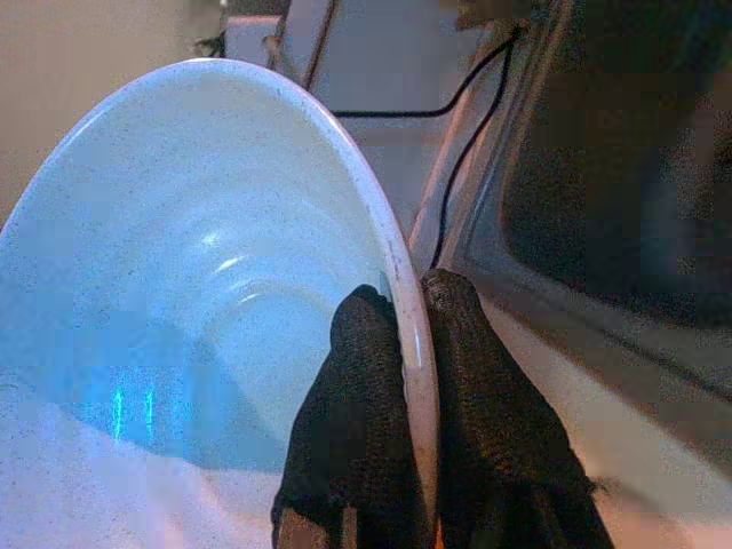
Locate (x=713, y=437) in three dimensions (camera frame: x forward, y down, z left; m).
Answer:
(0.149, 0.051, -0.111)

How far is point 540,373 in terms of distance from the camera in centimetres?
26.0

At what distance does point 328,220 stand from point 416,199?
398mm

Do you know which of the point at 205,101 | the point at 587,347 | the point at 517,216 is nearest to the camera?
the point at 205,101

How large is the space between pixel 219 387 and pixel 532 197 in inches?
12.94

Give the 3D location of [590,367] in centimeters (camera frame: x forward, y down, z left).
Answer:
(21.7, 4.2, -10.4)

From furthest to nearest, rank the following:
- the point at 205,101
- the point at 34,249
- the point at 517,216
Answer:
1. the point at 517,216
2. the point at 34,249
3. the point at 205,101

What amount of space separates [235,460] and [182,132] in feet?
0.327

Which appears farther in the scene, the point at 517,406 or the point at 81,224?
the point at 81,224

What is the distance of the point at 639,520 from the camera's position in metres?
0.168

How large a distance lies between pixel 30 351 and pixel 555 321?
0.798 feet

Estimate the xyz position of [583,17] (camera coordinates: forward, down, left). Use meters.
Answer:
(0.390, -0.225, -0.183)

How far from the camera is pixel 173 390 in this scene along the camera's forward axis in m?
0.159

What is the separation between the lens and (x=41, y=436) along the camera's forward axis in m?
0.152

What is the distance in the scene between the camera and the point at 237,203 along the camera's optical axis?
0.141m

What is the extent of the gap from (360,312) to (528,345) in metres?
0.227

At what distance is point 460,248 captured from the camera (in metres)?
0.446

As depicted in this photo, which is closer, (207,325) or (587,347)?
(207,325)

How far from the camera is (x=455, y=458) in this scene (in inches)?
2.46

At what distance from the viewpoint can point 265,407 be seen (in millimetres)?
140

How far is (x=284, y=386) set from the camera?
136 mm

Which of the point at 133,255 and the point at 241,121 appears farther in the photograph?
the point at 133,255

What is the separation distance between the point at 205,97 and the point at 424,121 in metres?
0.400
